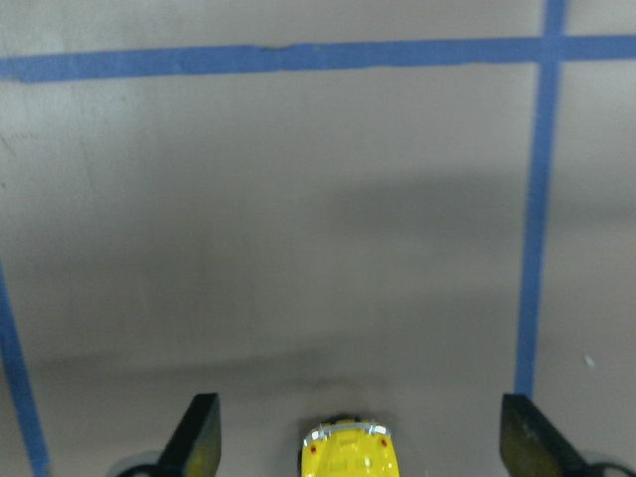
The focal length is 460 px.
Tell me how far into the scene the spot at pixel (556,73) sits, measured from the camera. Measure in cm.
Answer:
19.5 cm
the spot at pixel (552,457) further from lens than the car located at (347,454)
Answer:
no
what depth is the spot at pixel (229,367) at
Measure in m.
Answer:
0.217 m
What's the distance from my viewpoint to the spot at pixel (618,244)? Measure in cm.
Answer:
21.6 cm
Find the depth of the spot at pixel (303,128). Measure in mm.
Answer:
193 mm
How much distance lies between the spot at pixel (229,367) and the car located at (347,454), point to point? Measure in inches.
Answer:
2.6 in
